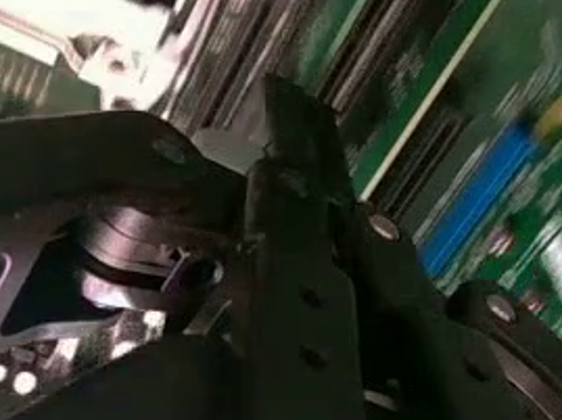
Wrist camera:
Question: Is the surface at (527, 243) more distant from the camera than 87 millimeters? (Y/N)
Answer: Y.

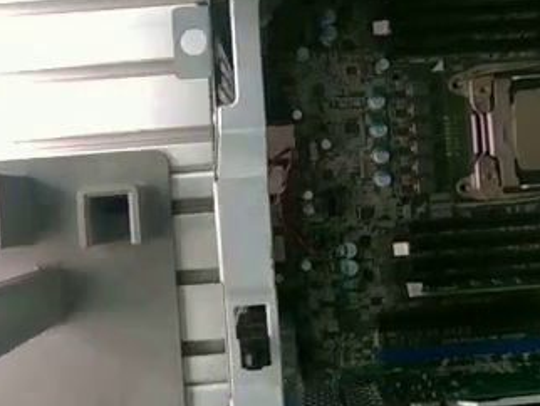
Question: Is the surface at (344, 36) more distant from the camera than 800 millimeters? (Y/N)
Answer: N.

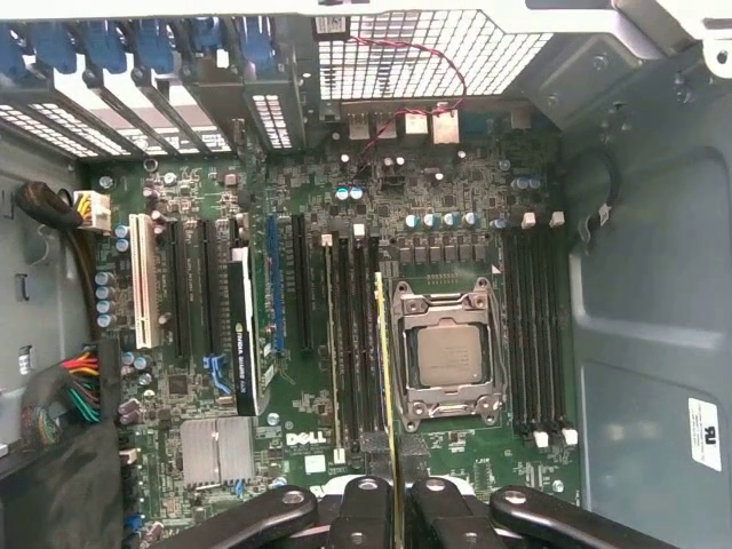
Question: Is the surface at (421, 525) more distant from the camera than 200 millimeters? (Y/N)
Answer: N.

